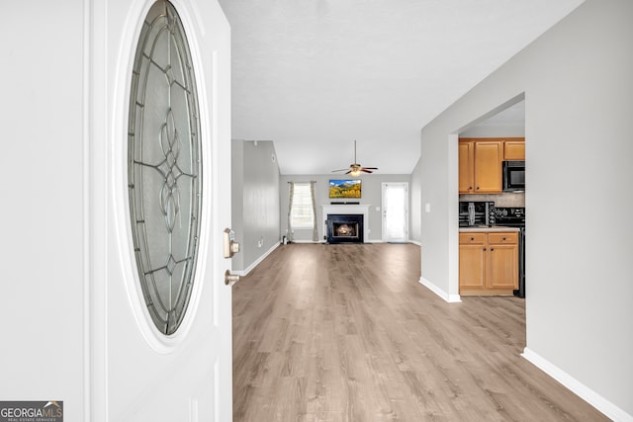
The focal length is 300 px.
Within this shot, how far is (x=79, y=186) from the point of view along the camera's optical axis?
1.61 feet

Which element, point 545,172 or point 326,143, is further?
point 326,143

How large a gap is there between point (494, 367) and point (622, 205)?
134 cm

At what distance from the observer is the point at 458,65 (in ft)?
8.87

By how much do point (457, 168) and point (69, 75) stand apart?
3.85m

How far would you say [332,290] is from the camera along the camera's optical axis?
4238 mm

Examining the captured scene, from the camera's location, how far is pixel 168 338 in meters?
0.75

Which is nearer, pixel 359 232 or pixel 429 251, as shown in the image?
pixel 429 251

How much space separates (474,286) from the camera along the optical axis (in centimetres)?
391

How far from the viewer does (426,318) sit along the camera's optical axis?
10.3 feet

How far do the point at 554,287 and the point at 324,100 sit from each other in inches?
110

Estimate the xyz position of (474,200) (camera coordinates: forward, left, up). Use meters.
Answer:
(4.61, -2.39, 0.16)

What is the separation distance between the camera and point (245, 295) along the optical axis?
13.1 feet

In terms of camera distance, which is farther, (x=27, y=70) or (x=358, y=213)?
(x=358, y=213)

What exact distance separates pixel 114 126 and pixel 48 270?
0.86 ft

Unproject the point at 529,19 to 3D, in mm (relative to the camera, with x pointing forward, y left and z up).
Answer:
(2057, -1443, 1299)

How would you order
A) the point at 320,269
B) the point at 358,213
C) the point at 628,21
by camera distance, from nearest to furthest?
the point at 628,21, the point at 320,269, the point at 358,213

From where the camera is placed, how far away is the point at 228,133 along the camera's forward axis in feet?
3.85

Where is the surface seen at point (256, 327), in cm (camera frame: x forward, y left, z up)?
(289, 57, -111)

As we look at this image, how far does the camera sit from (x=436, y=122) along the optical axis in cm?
414

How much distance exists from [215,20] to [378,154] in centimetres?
797

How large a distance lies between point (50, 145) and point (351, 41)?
230cm

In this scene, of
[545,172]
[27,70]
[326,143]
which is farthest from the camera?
[326,143]
